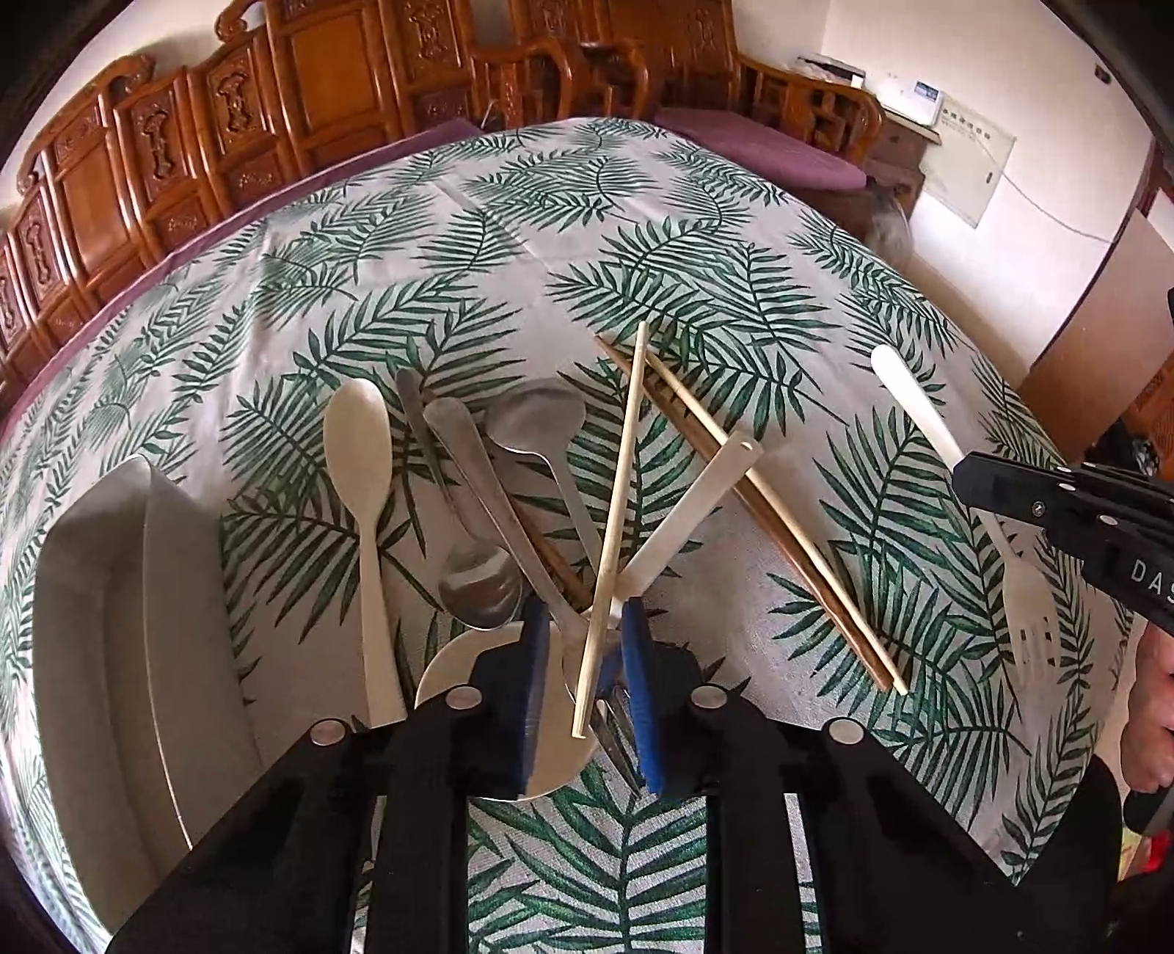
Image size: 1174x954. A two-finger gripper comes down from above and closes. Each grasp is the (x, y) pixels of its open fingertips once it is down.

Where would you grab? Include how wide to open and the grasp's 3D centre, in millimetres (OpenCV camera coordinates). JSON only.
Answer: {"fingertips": [[318, 484], [415, 465]], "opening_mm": 47, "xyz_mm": [-94, -10, 174]}

